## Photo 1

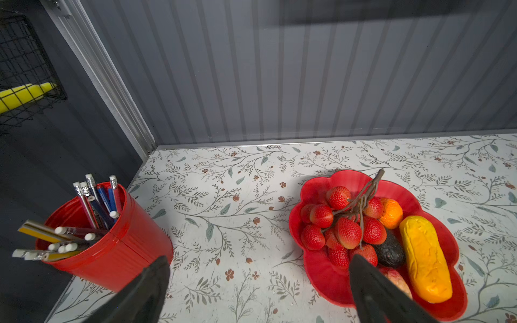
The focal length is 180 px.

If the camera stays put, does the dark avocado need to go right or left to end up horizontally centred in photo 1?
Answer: left
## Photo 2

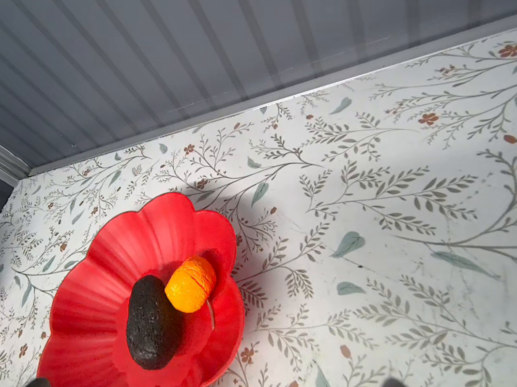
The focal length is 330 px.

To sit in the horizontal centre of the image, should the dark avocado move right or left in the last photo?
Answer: right
